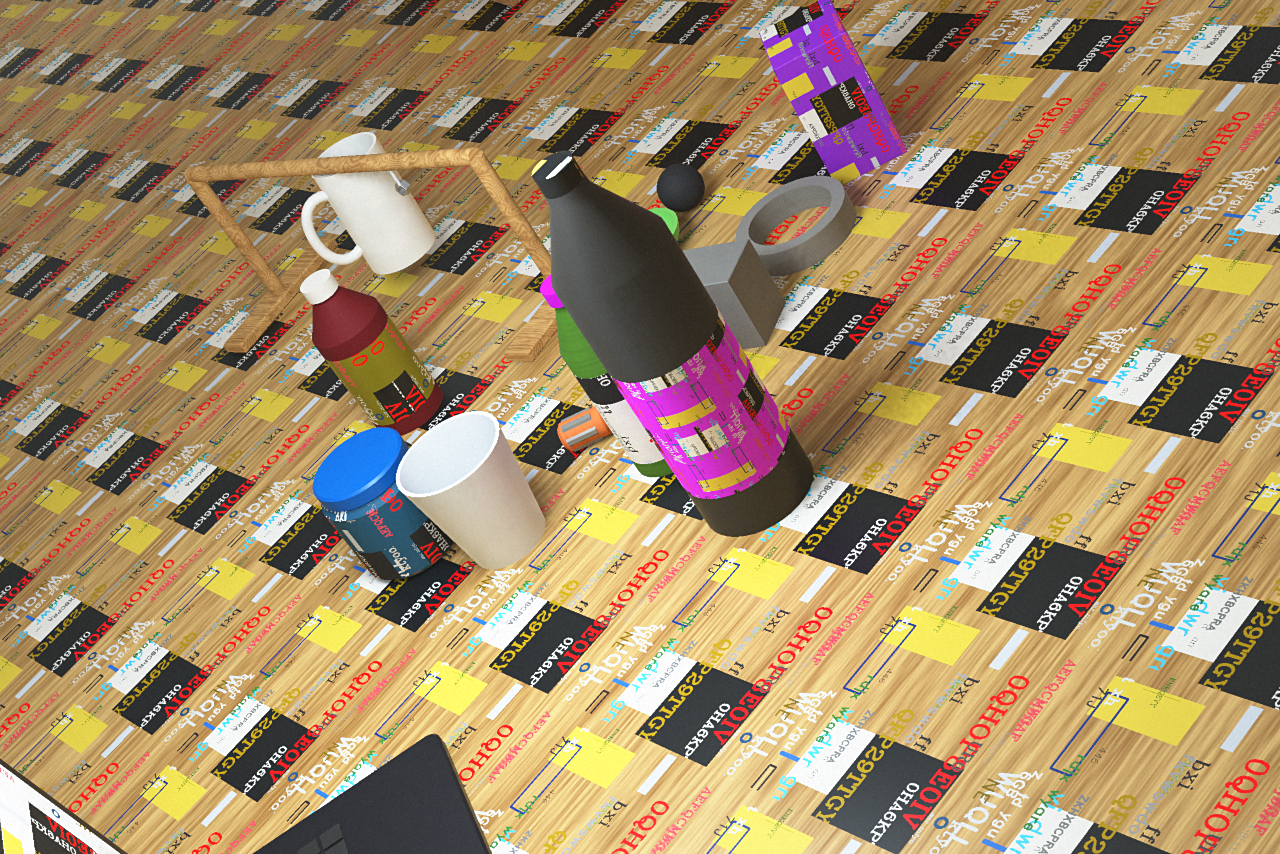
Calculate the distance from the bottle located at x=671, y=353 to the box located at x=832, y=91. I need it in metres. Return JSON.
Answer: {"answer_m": 0.43}
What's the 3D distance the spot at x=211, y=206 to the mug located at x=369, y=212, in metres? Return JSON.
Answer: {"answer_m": 0.21}
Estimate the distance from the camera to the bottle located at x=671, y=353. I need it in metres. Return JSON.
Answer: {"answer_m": 1.46}
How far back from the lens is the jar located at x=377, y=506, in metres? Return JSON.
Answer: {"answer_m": 1.68}
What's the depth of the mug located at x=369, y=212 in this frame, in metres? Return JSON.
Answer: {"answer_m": 2.01}
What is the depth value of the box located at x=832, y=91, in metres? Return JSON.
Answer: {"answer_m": 1.80}
